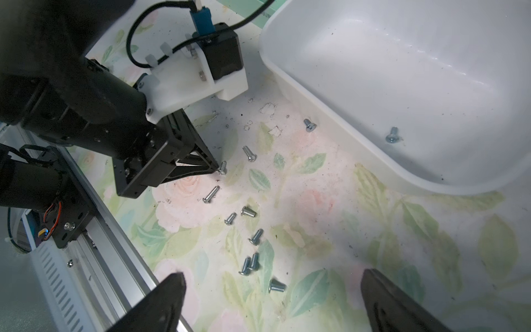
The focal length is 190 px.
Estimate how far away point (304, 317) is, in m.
0.182
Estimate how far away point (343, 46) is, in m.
0.252
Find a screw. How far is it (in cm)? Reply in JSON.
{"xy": [207, 198], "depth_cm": 23.9}
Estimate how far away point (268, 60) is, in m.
0.192
